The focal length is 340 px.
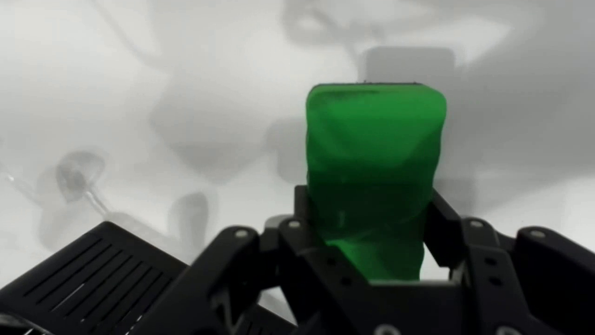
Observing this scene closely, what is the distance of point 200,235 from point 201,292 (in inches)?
9.02

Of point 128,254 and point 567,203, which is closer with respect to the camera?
point 567,203

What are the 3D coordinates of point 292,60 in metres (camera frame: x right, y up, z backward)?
(-0.005, 0.076, -0.238)

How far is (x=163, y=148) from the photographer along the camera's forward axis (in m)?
0.282

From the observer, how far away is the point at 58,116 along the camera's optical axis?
0.290 meters

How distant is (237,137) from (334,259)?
0.611 ft

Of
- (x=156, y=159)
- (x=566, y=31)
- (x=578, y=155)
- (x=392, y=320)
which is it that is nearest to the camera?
(x=392, y=320)

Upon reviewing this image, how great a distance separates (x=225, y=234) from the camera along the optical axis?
0.381ft

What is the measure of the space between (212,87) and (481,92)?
18.8 centimetres

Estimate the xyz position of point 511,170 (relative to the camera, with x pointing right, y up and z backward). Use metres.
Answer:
(0.147, -0.001, -0.237)

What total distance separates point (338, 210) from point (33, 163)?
307 mm

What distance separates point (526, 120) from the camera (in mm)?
224

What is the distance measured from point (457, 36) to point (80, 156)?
0.313 meters

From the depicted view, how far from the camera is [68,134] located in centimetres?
29.4

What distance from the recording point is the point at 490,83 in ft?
0.724

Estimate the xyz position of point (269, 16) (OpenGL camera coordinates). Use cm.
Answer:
(-2.1, 10.3, -23.0)

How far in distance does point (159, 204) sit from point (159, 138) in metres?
0.063

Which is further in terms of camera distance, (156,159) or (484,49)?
(156,159)

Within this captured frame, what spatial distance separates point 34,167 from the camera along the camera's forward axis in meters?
0.314

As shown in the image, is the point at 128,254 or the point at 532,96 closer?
the point at 532,96

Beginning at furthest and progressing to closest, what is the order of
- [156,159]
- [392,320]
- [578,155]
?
[156,159] → [578,155] → [392,320]

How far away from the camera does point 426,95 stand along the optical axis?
0.137 metres

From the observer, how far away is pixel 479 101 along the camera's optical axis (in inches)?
8.87
